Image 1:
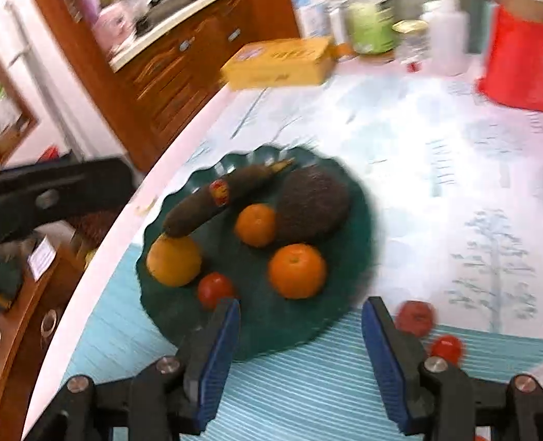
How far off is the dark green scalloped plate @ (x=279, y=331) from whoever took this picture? 23.8 cm
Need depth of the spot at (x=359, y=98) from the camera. 41.8 cm
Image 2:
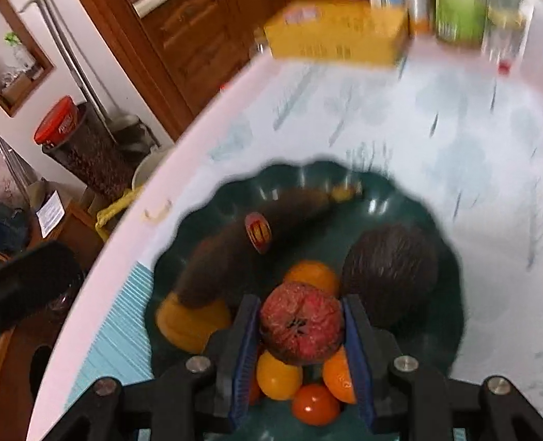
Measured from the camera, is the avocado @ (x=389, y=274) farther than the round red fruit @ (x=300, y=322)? yep
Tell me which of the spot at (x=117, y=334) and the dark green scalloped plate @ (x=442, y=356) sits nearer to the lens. the dark green scalloped plate @ (x=442, y=356)
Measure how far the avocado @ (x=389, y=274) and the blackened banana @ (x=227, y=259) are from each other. 10.2 cm
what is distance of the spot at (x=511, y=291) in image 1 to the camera 20.5 cm
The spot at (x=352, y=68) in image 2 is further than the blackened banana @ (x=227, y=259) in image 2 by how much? 15.4 cm
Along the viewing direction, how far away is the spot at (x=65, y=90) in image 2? 103.3 cm
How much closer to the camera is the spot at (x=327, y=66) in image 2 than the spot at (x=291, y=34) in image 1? 20.7 cm
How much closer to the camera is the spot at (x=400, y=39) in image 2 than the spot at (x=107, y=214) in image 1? 95.1 cm
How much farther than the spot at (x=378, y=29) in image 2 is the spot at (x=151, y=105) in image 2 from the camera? 75.3 cm
